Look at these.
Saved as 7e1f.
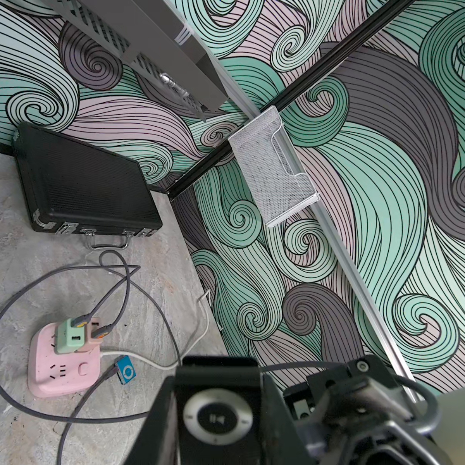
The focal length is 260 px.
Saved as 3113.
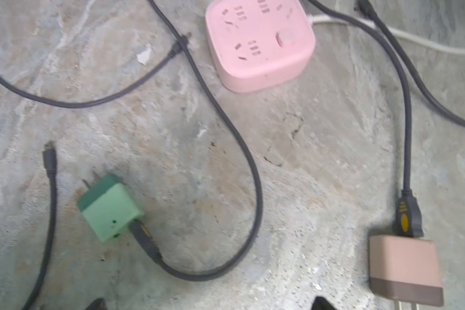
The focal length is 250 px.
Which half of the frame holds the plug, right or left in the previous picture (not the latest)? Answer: left
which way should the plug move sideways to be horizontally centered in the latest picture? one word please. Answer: left
